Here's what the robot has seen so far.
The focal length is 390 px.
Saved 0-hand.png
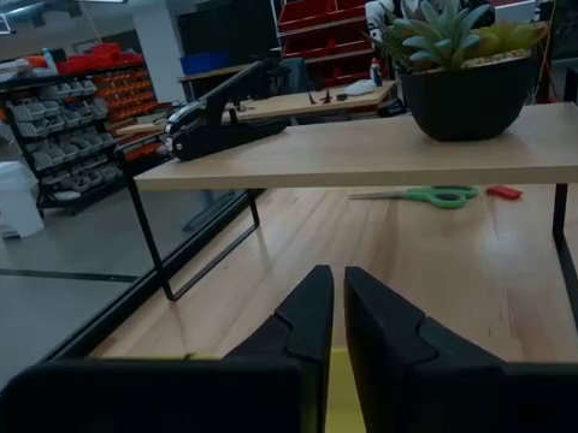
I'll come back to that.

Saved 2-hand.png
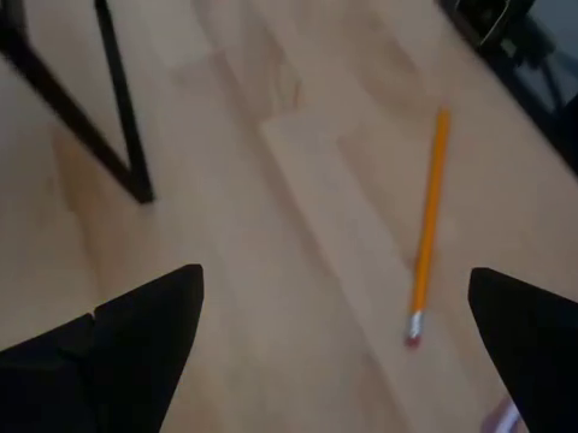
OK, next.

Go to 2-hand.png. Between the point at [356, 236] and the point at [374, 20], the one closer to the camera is the point at [356, 236].
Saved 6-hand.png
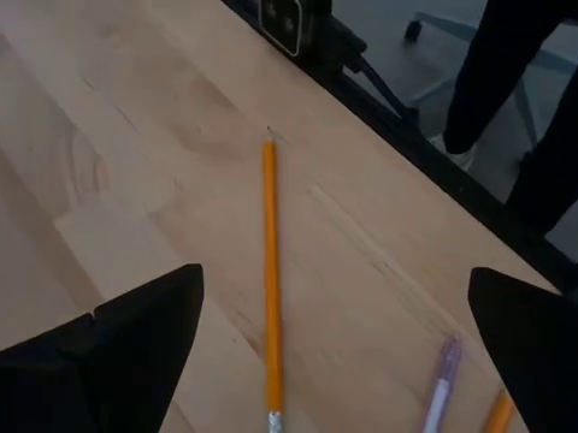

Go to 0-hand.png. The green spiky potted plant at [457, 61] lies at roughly 11 inches from the camera.
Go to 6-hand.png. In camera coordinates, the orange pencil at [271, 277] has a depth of 9 inches.
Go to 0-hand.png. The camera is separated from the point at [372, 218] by 22 inches.
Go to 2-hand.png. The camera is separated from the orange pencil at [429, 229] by 10 inches.
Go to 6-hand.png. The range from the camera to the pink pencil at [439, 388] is 8 inches.
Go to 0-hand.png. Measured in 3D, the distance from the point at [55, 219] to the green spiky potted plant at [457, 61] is 161 inches.
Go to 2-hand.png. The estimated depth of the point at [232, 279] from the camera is 10 inches.
